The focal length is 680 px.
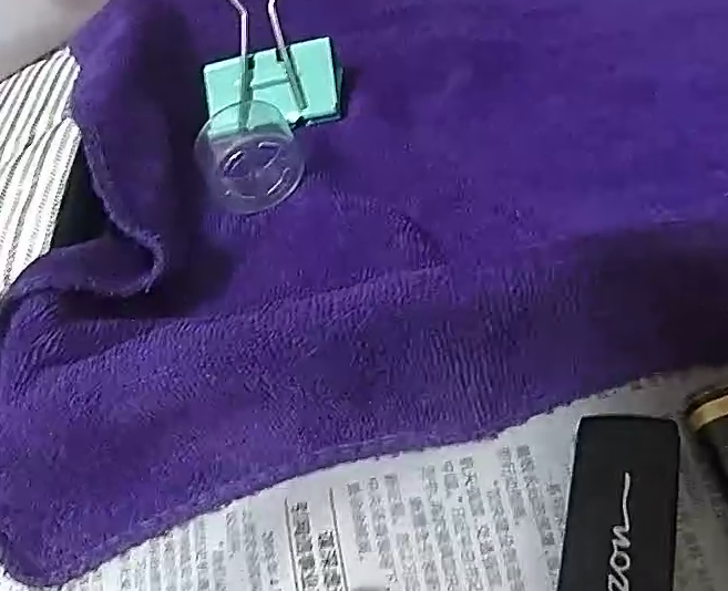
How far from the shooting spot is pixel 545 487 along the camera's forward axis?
0.422ft

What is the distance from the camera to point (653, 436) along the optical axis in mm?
121

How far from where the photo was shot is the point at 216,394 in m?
0.126

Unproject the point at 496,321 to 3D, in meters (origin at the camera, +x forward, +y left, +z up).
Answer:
(0.120, -0.024, -0.005)

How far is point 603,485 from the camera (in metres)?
0.117

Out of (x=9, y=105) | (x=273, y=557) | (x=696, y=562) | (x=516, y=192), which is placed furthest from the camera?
(x=9, y=105)

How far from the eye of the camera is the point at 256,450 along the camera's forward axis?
13.4 centimetres

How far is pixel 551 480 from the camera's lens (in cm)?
12.9

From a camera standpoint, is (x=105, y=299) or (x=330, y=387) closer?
(x=330, y=387)

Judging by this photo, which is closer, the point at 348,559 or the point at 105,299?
the point at 348,559

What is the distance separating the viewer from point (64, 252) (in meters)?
0.150

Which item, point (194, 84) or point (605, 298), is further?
point (194, 84)

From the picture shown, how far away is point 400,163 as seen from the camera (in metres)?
0.189

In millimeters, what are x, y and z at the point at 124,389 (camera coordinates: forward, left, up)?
(124, 46, -16)

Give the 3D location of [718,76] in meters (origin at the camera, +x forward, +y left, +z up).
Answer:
(0.195, -0.110, 0.078)

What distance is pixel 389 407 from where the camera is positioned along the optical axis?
130 mm

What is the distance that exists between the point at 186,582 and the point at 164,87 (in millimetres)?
160

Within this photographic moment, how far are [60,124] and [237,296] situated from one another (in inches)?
6.44

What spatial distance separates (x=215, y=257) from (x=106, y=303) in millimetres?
36

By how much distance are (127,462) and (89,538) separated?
0.025 metres

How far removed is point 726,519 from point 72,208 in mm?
172

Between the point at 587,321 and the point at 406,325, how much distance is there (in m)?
0.034

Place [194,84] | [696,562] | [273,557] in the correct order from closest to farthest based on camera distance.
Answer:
[696,562] < [273,557] < [194,84]
